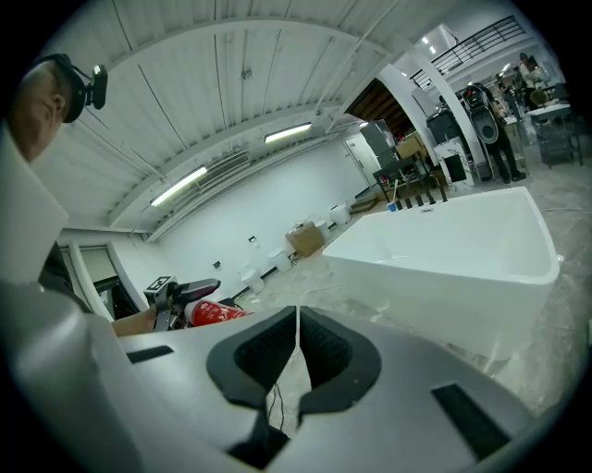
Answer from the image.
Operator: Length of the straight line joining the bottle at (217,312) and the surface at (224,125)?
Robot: Roughly 2.70 m.
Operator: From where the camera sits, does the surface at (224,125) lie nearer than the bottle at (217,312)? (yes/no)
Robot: No.
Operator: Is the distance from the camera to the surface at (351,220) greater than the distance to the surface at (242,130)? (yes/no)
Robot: Yes.
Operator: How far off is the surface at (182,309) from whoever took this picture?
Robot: It's roughly 0.21 m from the lens.
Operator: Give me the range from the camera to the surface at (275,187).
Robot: It's about 3.73 m away.
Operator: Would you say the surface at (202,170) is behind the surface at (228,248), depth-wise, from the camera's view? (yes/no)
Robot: No.
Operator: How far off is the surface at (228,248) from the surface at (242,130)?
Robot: Approximately 2.67 m.
